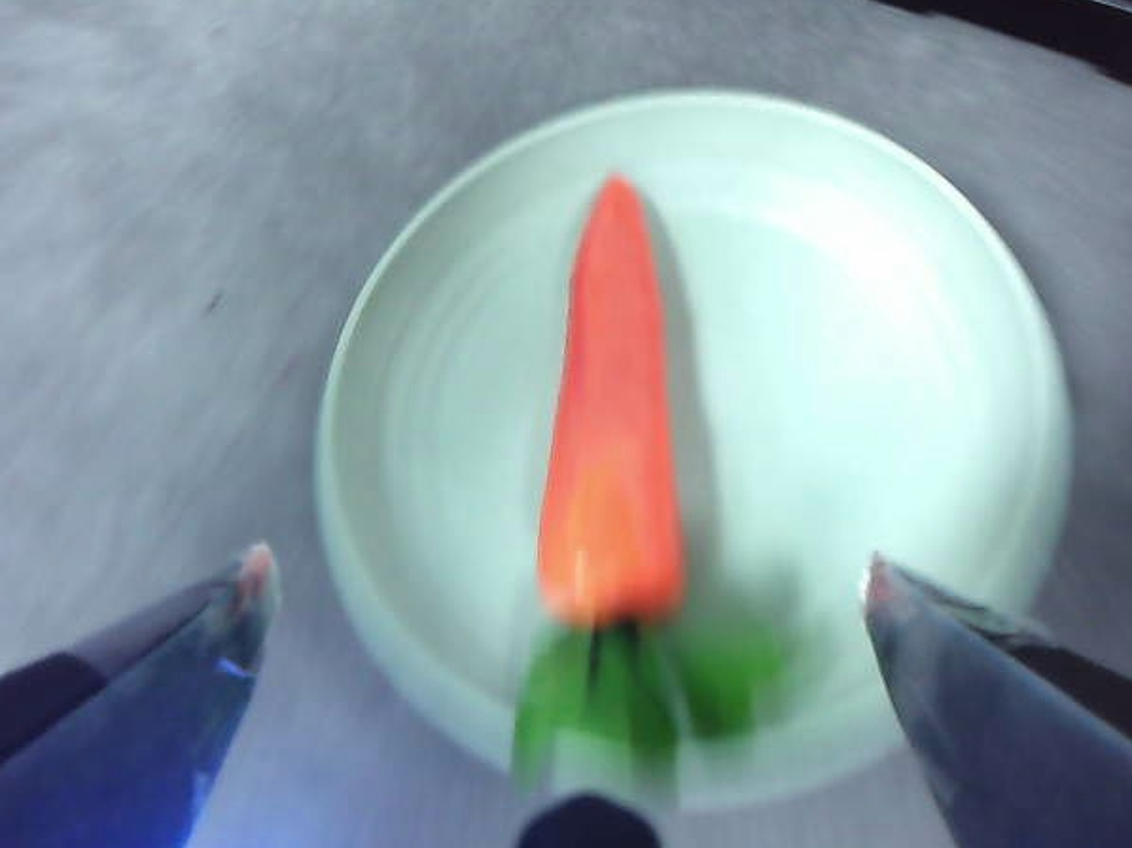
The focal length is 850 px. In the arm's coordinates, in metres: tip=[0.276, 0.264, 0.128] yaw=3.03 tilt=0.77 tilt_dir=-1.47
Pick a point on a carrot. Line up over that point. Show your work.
Carrot: at (614, 436)
Spot straight below the gripper: (637, 638)
Gap right in the image ~ -0.003 m
Gap up in the image ~ 0.049 m
Image right, in the arm's axes = (cos(yaw), sin(yaw)) = (cos(3.03), sin(3.03)) = (-0.994, 0.111)
Image up, in the arm's axes = (-sin(yaw), cos(yaw)) = (-0.111, -0.994)
Move = gap right * image right + gap up * image up = -0.003 * (-0.994, 0.111) + 0.049 * (-0.111, -0.994) = (-0.002, -0.049) m
Goal = tip + move = (0.276, 0.264) + (-0.002, -0.049) = (0.274, 0.215) m
Distance to move = sqrt((-0.002)**2 + (-0.049)**2) = 0.049 m
Already lined up (within 0.02 m)? 0.049 >= 0.02, so no
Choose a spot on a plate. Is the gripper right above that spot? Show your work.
Plate: at (902, 339)
Spot straight below the gripper: (637, 638)
Gap right in the image ~ 0.074 m
Gap up in the image ~ 0.083 m
Image right, in the arm's axes = (cos(yaw), sin(yaw)) = (cos(3.03), sin(3.03)) = (-0.994, 0.111)
Image up, in the arm's axes = (-sin(yaw), cos(yaw)) = (-0.111, -0.994)
Move = gap right * image right + gap up * image up = 0.074 * (-0.994, 0.111) + 0.083 * (-0.111, -0.994) = (-0.083, -0.074) m
Goal = tip + move = (0.276, 0.264) + (-0.083, -0.074) = (0.193, 0.190) m
Distance to move = sqrt((-0.083)**2 + (-0.074)**2) = 0.111 m
Lined up (within 0.02 m)? 0.111 >= 0.02, so no
